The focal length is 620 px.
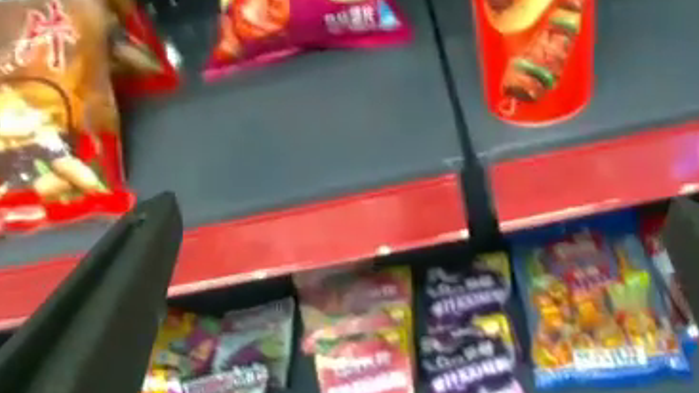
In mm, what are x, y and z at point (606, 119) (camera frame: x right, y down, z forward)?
(141, -42, 335)

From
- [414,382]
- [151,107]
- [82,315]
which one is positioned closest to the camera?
[82,315]

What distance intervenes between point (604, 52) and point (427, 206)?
15.4cm

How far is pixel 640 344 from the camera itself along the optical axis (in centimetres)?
63.5

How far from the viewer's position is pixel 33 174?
1.342 feet

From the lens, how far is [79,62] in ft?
1.423

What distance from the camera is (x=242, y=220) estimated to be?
366 mm

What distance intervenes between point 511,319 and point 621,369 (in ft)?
0.448

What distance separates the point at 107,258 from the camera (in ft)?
0.337

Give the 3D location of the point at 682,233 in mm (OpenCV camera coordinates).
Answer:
(63, 7, 114)

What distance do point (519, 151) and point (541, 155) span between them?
1.2cm

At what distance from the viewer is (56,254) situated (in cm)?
39.8

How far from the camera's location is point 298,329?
0.815 m

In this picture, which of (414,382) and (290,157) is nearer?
(290,157)

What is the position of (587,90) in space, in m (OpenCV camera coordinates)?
(0.137, -0.060, 0.352)

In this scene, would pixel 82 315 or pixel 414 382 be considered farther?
pixel 414 382

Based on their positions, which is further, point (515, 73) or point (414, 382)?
point (414, 382)

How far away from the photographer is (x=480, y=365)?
68.7cm

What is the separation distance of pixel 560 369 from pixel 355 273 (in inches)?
11.90

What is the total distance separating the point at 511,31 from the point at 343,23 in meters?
0.177

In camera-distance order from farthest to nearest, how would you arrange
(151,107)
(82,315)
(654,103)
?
(151,107) → (654,103) → (82,315)

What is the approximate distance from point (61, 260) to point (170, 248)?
31.5 cm

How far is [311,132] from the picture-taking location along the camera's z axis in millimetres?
415
